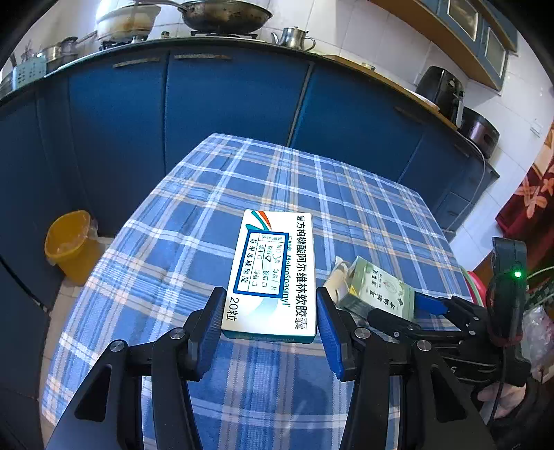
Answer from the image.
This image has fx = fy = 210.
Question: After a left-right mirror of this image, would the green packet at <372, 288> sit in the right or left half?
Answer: Left.

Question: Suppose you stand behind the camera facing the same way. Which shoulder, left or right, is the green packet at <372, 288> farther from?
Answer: Left.

